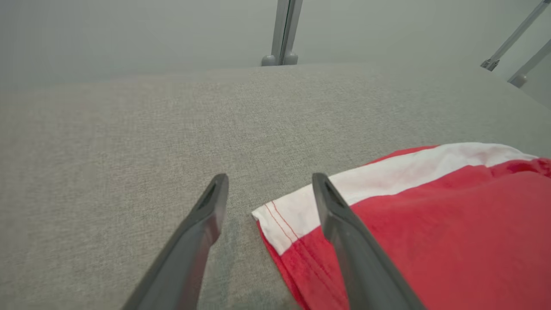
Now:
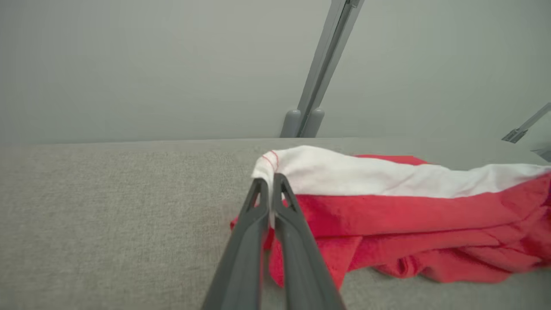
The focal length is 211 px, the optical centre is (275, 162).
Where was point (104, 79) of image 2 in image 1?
[110, 41]
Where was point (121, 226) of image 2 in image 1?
[155, 109]
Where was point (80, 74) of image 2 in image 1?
[89, 39]
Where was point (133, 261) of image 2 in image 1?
[168, 124]
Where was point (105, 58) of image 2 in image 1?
[108, 21]
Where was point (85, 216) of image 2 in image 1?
[130, 106]
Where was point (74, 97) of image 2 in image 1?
[87, 63]
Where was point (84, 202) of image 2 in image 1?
[127, 100]
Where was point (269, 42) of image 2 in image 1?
out of view
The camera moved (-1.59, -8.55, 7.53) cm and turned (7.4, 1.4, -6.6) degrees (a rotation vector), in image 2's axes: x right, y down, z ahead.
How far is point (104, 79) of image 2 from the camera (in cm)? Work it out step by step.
Match in image 1: (110, 41)
Lens distortion: too large to triangulate
Depth by eye ≈ 38.4 cm
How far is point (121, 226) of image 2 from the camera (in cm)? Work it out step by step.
Match in image 1: (155, 109)
Lens distortion: small
Without the rotation = (155, 109) rotated by (-7.4, -1.4, 6.6) degrees = (157, 123)
Shift in y = 123 − 226 = -103 px
Pixels from centre = 123 − 162 = -39 px
Depth = (focal length × move down − pixels from centre × move ahead) / shift = (211 × (-8.55) − (-39) × 7.53) / (-103) = (-1804.05 − (-293.67)) / (-103) = -1510.38 / (-103) = 14.7 cm
